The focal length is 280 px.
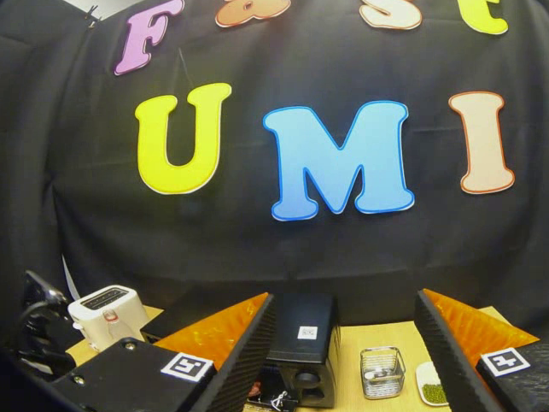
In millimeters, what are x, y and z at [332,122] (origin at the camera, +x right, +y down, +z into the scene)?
(129, -218, 592)

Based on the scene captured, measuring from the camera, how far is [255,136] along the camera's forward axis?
0.639 meters

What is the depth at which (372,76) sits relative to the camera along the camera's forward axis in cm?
55.5

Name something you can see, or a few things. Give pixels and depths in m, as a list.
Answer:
- oven (308, 348): 0.355 m

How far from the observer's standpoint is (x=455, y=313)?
99 millimetres

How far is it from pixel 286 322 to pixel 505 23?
3.511 ft

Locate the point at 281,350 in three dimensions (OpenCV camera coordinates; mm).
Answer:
(-4, 244, 358)

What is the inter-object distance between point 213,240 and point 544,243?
0.888 m

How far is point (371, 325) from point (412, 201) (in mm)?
379

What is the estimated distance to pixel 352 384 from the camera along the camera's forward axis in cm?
41.9

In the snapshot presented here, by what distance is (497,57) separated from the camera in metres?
0.446

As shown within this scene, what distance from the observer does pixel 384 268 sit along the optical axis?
1.962 ft

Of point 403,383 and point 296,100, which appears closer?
point 403,383

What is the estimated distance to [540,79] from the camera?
1.288ft

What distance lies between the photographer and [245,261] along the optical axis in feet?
2.236

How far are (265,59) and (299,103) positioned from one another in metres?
0.174

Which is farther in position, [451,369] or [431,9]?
[431,9]

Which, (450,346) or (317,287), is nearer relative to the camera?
(450,346)
